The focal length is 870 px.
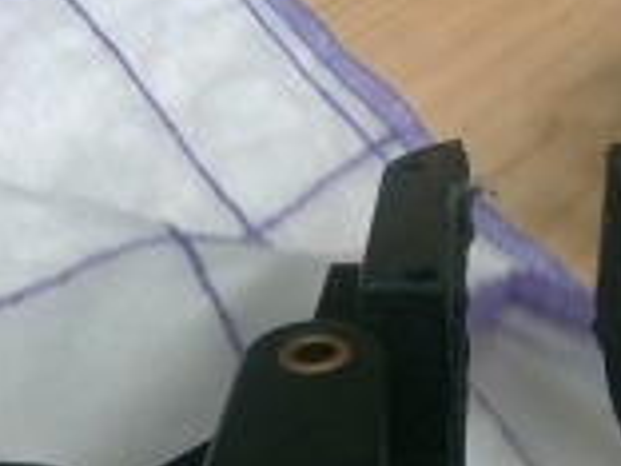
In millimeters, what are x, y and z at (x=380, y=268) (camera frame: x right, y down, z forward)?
(7, 3, 79)

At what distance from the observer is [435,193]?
0.092 meters

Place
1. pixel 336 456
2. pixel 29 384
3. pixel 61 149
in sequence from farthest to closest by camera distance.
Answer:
pixel 61 149
pixel 29 384
pixel 336 456

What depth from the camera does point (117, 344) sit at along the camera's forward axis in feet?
0.504

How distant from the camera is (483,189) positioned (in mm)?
178

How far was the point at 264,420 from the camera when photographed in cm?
6.6

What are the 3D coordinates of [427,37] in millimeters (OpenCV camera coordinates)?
(28, -46, 200)

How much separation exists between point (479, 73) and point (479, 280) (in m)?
0.056

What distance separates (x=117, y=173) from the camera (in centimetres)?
17.3

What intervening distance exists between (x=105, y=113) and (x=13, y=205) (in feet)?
0.086

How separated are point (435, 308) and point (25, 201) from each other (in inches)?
4.41

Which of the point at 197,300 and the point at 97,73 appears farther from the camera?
the point at 97,73

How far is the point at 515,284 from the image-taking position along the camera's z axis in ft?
0.540

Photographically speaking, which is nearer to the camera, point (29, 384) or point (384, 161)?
point (29, 384)

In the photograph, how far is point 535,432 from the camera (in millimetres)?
148

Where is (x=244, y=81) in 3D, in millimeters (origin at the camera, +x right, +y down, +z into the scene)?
(-13, -32, 188)

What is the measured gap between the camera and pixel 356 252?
0.547 ft

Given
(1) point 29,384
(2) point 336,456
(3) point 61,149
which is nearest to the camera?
(2) point 336,456

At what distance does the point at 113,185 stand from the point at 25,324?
0.102ft

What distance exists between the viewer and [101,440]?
142 millimetres

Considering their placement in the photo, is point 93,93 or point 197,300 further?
point 93,93
